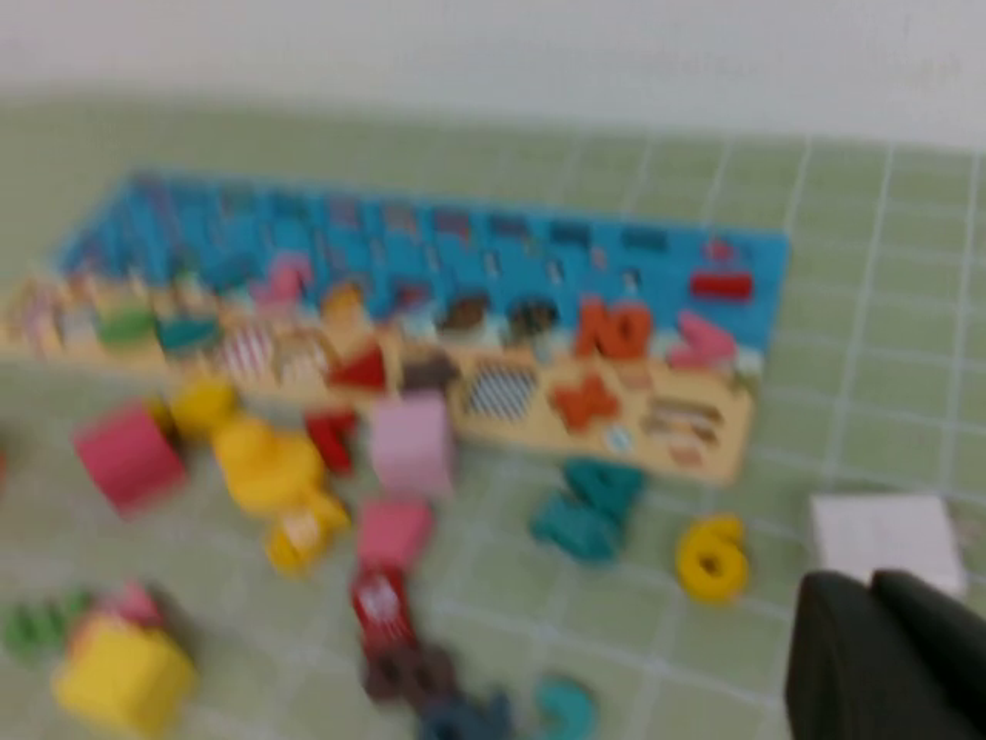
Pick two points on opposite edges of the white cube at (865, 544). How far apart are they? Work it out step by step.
Real size: about 5.5 cm
Edges: (815, 544), (956, 546)
Size in pixels = sqrt((956 - 815)^2 + (546 - 544)^2) = 141 px
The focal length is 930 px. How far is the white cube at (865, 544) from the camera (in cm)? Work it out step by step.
Depth = focal length * real size / size in pixels = 930 * 5.5 / 141 = 36.3 cm
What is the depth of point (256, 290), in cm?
57.2
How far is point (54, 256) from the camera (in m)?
0.626
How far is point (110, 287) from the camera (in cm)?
59.3
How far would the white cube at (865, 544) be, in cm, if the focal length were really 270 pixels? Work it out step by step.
Depth = focal length * real size / size in pixels = 270 * 5.5 / 141 = 10.5 cm
